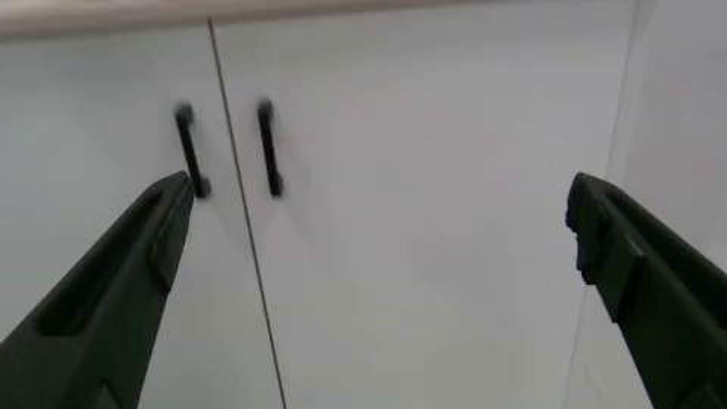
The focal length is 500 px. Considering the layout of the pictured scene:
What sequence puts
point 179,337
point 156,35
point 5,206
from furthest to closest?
1. point 179,337
2. point 5,206
3. point 156,35

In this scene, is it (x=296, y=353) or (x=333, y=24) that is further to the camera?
(x=296, y=353)

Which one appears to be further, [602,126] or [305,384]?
[305,384]

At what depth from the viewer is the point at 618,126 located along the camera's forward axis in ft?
1.63

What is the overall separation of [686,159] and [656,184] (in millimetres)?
85

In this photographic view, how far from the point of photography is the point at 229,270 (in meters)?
0.57

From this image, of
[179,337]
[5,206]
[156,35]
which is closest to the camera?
[156,35]

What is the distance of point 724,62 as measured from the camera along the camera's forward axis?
42.88 inches

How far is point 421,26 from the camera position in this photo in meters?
0.45

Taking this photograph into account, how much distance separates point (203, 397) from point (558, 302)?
1.584 ft

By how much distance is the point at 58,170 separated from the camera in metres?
0.50

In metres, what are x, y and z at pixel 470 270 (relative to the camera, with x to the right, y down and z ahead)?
(0.123, 0.077, 0.581)

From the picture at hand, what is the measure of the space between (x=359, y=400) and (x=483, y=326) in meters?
0.20

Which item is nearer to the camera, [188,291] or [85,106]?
[85,106]

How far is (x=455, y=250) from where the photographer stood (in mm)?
567

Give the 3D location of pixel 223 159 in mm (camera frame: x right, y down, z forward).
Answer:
(-145, -45, 505)

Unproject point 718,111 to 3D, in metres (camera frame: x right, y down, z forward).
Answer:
(0.808, -0.212, 1.142)

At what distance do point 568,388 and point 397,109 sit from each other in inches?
17.85

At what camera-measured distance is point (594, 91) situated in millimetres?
481

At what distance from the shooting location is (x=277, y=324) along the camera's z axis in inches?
24.14

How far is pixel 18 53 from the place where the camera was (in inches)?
17.46

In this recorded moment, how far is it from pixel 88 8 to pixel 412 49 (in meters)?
0.29

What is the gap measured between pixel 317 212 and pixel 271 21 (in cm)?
20.2
